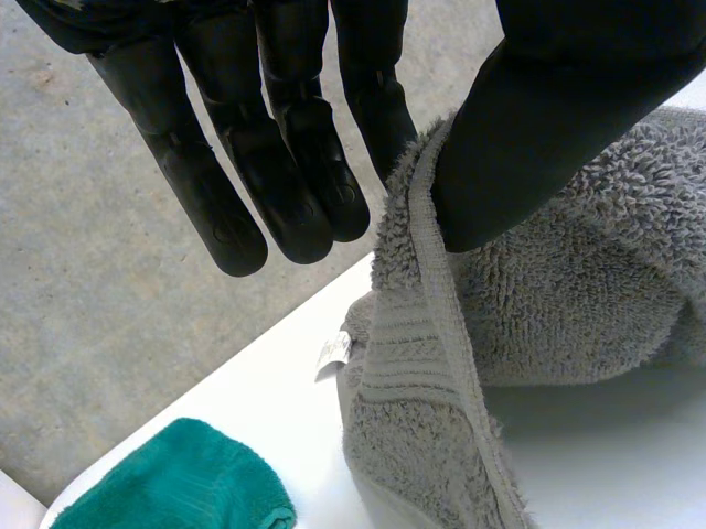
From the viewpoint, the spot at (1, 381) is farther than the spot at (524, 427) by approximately 27 centimetres.
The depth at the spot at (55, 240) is 51 centimetres.
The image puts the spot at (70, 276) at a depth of 53 centimetres.
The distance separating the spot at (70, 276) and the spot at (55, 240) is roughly 5 centimetres.
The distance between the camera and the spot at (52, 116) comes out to 50 centimetres.
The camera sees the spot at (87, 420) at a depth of 55 centimetres.
